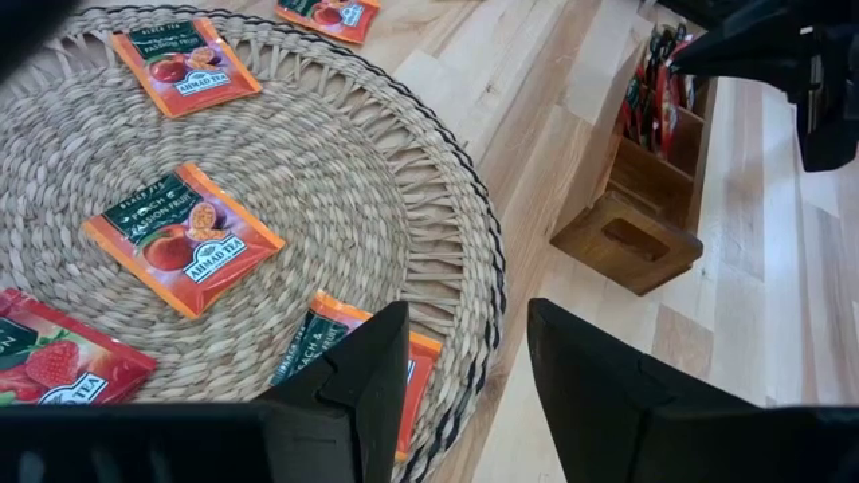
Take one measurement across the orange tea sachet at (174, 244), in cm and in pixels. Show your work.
Actual size ~ 6.4 cm
Opposite edges: (143, 281), (221, 190)
Apparent size = sqrt((221 - 143)**2 + (281 - 190)**2) = 120 px
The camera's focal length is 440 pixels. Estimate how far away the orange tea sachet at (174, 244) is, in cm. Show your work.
Depth = focal length * actual size / apparent size = 440 * 6.4 / 120 = 23.5 cm
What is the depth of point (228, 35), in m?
0.32
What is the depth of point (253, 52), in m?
0.32
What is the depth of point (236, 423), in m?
0.04
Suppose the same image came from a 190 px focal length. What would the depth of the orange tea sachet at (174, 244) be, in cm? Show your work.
Depth = focal length * actual size / apparent size = 190 * 6.4 / 120 = 10.1 cm
